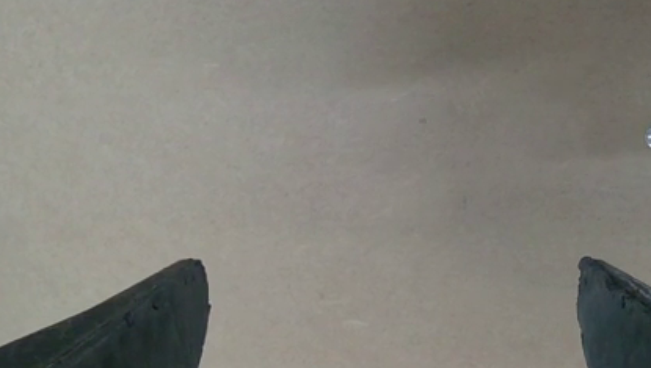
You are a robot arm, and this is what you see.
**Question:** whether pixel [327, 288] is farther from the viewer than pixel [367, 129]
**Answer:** Yes.

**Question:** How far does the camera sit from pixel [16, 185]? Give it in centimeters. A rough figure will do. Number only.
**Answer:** 26

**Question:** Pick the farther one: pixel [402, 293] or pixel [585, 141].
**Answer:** pixel [402, 293]

